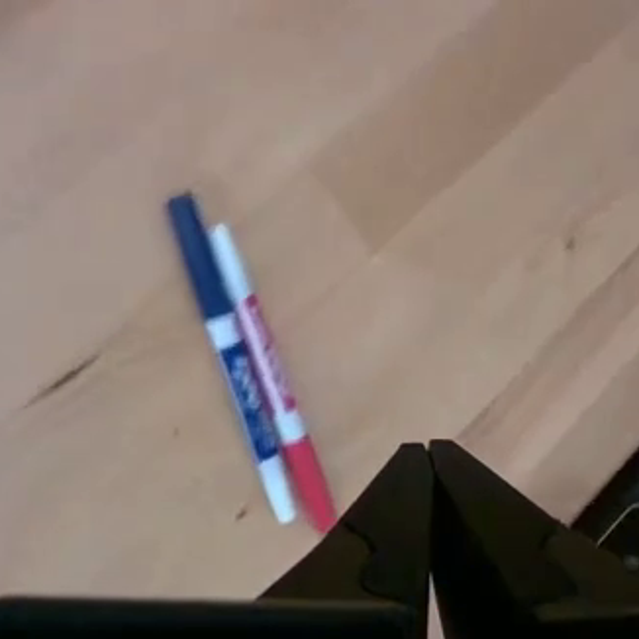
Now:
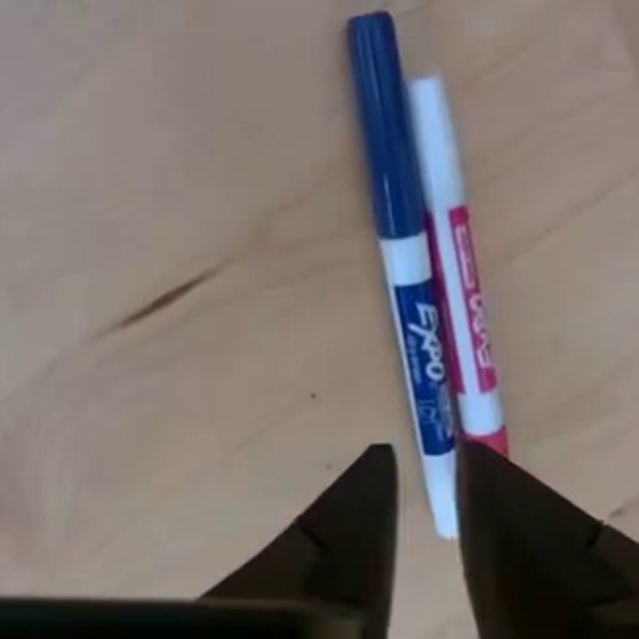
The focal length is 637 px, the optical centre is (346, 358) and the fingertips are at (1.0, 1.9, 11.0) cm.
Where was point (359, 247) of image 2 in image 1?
[191, 331]
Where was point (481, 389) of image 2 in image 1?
[286, 410]
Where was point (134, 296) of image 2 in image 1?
[43, 376]
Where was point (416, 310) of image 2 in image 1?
[235, 364]
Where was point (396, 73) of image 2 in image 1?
[199, 225]
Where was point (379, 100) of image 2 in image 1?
[192, 241]
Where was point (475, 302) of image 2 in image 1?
[272, 354]
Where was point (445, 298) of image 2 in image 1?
[252, 353]
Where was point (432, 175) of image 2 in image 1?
[230, 280]
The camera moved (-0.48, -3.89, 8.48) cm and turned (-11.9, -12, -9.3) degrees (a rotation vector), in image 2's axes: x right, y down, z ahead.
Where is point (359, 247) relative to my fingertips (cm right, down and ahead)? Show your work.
Same point in image 1: (191, 331)
Lens distortion: small
Without the rotation = (191, 331) rotated by (11.9, 12, 9.3) degrees = (342, 184)
Shift in y = 184 - 247 = -63 px
Pixels from centre = 184 - 358 = -174 px
Depth = (focal length * move down - pixels from centre * move ahead) / shift = (637 * (-3.89) - (-174) * 8.48) / (-63) = (-2477.93 - (-1475.52)) / (-63) = -1002.41 / (-63) = 15.9 cm
Right of the camera = (x - centre x) * depth / focal length = (359 - 346) * 15.9 / 637 = 0.3 cm
Down from the camera = (y - centre y) * depth / focal length = (247 - 358) * 15.9 / 637 = -2.8 cm
Offset = (right, down, depth) - fingertips = (0.3, -2.8, 15.9) - (1.0, 1.9, 11.0) = (-0.7, -4.7, 4.9) cm
Between the fingers? no
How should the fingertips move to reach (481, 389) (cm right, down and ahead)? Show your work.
Same point in image 1: (286, 410)
Lens distortion: small
Without the rotation = (286, 410) rotated by (11.9, 12, 9.3) degrees = (423, 278)
Shift in y = 278 - 389 = -111 px
Pixels from centre = 278 - 358 = -80 px
Depth = (focal length * move down - pixels from centre * move ahead) / shift = (637 * (-3.89) - (-80) * 8.48) / (-111) = (-2477.93 - (-678.4)) / (-111) = -1799.53 / (-111) = 16.2 cm
Right of the camera = (x - centre x) * depth / focal length = (481 - 346) * 16.2 / 637 = 3.4 cm
Down from the camera = (y - centre y) * depth / focal length = (389 - 358) * 16.2 / 637 = 0.8 cm
Offset = (right, down, depth) - fingertips = (3.4, 0.8, 16.2) - (1.0, 1.9, 11.0) = (2.4, -1.1, 5.2) cm
Between the fingers? no
